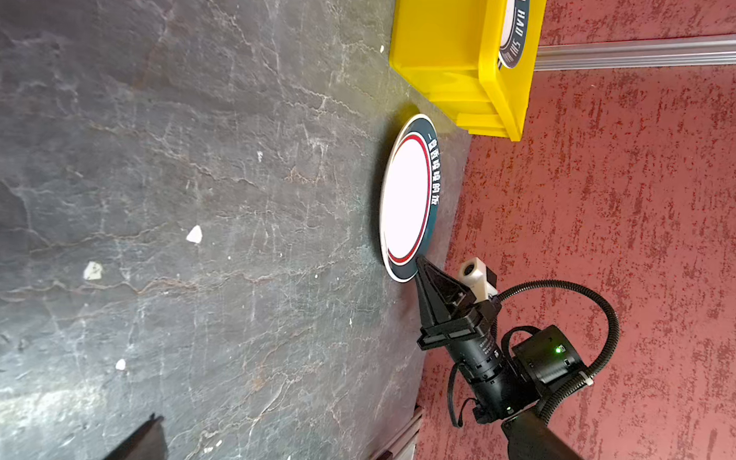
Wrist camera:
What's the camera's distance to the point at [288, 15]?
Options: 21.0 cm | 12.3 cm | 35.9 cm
21.0 cm
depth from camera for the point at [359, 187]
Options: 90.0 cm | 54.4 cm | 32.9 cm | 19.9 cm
32.9 cm
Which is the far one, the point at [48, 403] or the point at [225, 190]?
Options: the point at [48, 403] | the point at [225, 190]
the point at [225, 190]
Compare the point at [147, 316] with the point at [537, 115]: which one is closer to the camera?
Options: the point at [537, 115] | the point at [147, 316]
the point at [147, 316]
